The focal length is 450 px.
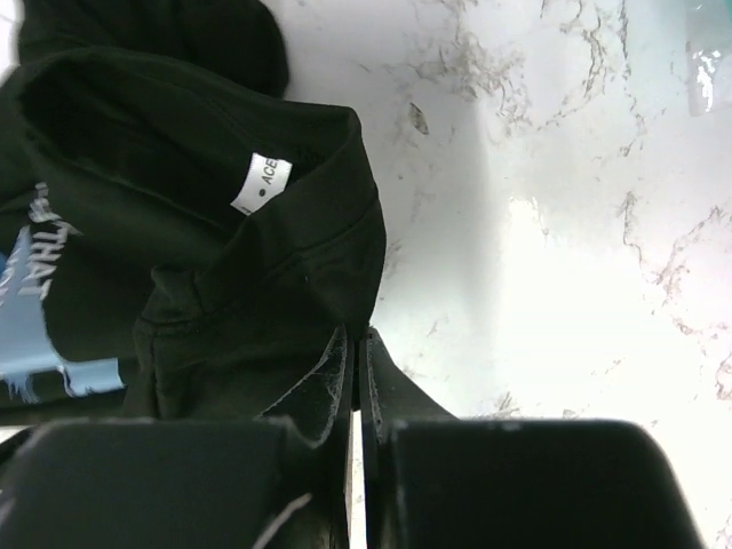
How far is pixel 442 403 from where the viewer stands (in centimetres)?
22.2

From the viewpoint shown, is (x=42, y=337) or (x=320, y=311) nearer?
(x=320, y=311)

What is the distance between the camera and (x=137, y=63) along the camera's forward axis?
167 mm

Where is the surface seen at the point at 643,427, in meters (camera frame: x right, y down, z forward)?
(0.127, 0.069, 0.201)

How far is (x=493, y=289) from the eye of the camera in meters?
0.20

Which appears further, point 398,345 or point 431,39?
point 398,345

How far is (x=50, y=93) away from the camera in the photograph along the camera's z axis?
0.17 m

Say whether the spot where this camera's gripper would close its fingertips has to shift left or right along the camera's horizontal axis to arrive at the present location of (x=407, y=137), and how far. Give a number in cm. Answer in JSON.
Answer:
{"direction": "right", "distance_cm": 2.1}

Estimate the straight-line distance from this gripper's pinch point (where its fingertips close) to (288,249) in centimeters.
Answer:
3.9

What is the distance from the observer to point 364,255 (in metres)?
0.16

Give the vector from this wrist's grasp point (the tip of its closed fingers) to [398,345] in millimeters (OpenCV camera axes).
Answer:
(19, 14, 70)

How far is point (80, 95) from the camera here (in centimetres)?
17.9

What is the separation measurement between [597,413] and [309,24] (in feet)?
0.70

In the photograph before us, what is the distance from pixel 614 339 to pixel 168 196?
0.655 ft

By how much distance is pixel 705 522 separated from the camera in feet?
0.68

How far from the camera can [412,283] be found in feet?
0.68

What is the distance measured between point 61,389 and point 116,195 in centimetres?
8.9

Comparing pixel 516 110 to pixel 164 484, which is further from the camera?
pixel 516 110

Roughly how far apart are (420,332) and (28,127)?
183mm

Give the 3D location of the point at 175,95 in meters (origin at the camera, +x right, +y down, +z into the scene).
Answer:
(-0.074, -0.071, 0.175)

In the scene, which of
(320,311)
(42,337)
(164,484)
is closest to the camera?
(164,484)

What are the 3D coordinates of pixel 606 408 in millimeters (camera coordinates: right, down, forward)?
(111, 61, 203)

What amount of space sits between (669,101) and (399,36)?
4.18 inches

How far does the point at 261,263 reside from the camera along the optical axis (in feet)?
0.51

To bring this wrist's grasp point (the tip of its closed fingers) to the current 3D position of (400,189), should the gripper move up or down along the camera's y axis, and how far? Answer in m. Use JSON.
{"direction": "up", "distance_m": 0.059}

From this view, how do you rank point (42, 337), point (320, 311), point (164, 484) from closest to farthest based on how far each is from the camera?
point (164, 484), point (320, 311), point (42, 337)

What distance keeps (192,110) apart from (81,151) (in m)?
0.05
